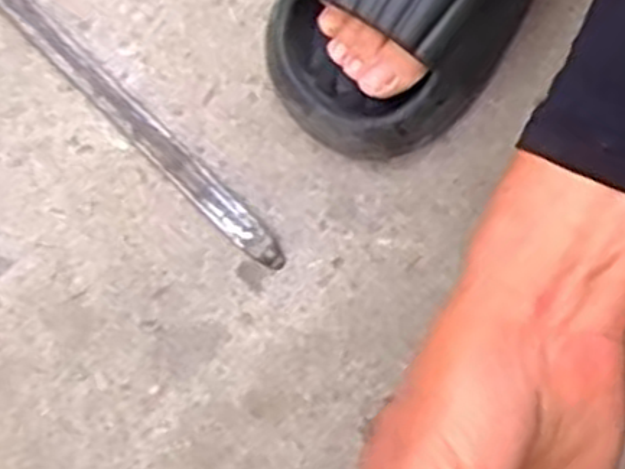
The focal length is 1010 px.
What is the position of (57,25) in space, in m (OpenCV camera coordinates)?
(-0.150, -0.124, 0.609)

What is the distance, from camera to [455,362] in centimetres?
30.8

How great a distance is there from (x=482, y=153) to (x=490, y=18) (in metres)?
0.079

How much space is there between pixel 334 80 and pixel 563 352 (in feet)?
0.969

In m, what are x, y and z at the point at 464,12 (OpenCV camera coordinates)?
(0.080, -0.118, 0.525)

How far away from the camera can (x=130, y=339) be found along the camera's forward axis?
56.8 cm

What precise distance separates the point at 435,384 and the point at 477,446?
0.078ft

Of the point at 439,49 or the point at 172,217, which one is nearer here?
the point at 439,49

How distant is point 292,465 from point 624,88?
311 millimetres

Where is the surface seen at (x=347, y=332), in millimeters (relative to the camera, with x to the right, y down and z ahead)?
(19, 54, 561)

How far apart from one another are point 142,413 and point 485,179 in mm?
229

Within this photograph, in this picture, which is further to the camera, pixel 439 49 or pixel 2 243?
pixel 2 243

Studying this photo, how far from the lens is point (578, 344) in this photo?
0.311 meters

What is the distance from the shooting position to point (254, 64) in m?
0.598

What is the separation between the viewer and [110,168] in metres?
0.590

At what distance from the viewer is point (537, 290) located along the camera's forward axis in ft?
1.022

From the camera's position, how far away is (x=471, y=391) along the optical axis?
11.89 inches

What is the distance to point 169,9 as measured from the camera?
0.611m

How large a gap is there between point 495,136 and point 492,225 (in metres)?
0.261

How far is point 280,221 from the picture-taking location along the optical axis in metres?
0.574
